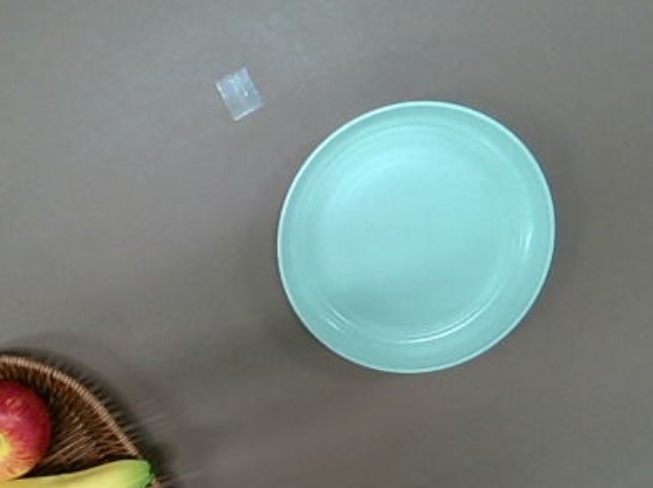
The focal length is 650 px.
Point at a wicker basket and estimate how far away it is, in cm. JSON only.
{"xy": [92, 435], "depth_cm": 52.7}
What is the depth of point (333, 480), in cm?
54.3
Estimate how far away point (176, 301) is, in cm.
50.5
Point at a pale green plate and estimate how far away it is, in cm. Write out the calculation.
Pixel: (416, 231)
Opposite edges: (278, 237), (552, 237)
Span in pixels = 552 - 278 = 274 px
Real span: about 19.6 cm
Distance = focal length * real span / span in pixels = 650 * 19.6 / 274 = 46.5 cm
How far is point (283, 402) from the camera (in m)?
0.525
